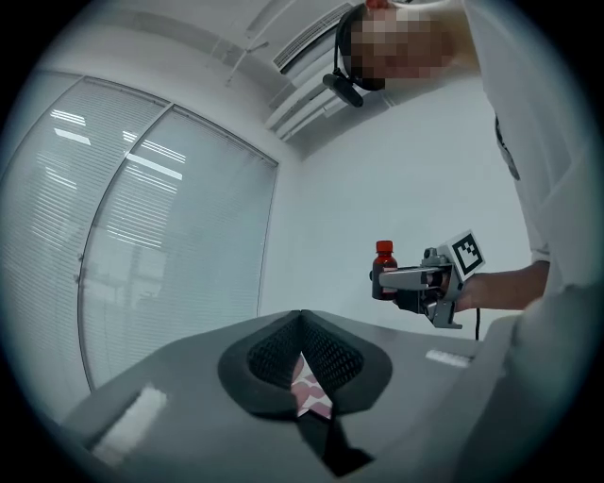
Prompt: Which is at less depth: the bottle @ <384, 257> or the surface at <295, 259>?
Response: the bottle @ <384, 257>

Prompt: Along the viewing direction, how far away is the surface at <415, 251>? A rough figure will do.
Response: ~0.64 m

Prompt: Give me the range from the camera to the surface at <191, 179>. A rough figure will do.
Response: ~0.74 m

